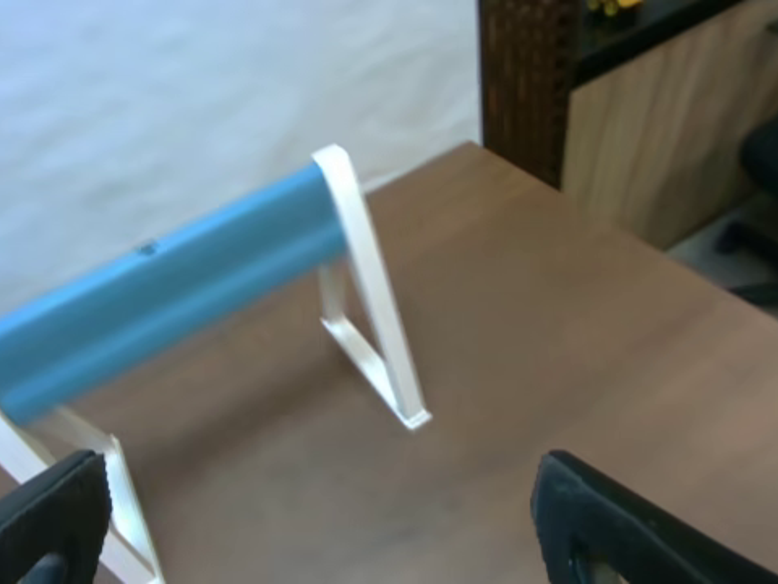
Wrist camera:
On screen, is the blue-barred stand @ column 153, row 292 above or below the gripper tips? above
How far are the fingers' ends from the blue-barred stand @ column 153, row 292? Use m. 0.282 m
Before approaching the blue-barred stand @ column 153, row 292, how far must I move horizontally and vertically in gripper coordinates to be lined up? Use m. 0.117 m to the left, 0.093 m down
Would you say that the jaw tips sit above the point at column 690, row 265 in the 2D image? no
